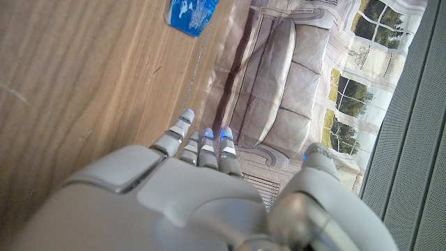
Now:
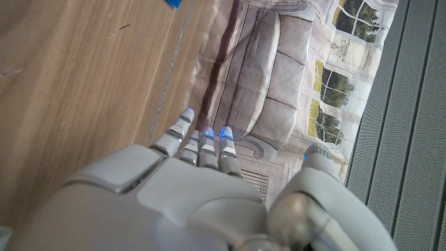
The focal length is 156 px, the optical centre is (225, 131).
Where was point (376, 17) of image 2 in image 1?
[400, 22]
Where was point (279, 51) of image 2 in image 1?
[293, 61]
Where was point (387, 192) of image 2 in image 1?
[407, 203]
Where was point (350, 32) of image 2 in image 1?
[370, 38]
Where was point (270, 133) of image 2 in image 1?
[283, 143]
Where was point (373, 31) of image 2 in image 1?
[397, 37]
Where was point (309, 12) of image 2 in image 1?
[326, 20]
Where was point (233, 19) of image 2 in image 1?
[248, 29]
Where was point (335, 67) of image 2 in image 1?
[352, 75]
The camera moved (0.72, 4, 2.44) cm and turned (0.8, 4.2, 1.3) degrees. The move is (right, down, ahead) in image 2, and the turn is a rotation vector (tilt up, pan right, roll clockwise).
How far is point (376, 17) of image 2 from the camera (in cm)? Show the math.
In image 1: (400, 22)
Lens distortion: small, but non-square pixels can throw off triangulation
Estimated depth ≈ 77.4 cm
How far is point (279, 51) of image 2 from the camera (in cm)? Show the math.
In image 1: (293, 61)
Lens distortion: small, but non-square pixels can throw off triangulation
Estimated depth ≈ 63.5 cm
